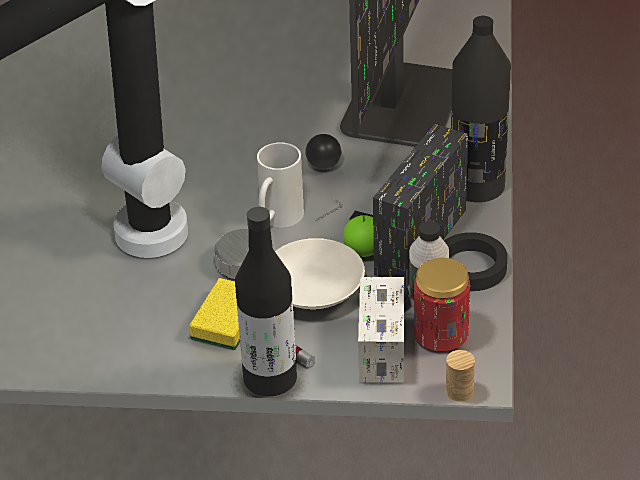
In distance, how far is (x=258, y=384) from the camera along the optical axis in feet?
7.801

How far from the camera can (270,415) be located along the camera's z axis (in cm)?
365.9

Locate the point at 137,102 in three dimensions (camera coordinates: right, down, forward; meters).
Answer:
(-0.262, -0.198, 2.458)

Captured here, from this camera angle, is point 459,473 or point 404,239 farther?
point 459,473

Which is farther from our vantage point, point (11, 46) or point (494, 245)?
point (494, 245)

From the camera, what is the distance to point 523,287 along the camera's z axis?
3.939 metres

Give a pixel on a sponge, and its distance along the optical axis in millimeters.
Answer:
(218, 317), 2472 millimeters

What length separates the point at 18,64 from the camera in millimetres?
3026

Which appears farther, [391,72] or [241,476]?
[241,476]

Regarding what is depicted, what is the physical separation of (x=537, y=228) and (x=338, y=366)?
68.91 inches

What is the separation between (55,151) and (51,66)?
0.249 meters

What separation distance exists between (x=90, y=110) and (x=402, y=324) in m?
0.815

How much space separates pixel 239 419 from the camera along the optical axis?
3.654 metres

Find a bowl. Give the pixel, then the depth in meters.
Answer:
(321, 272), 2.576 meters

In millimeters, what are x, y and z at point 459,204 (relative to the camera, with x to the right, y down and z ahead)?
(216, -55, 2645)

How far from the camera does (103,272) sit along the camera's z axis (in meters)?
2.598

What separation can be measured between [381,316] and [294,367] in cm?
14.1

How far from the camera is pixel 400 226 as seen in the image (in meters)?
2.482

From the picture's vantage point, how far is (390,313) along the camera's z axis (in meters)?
2.391
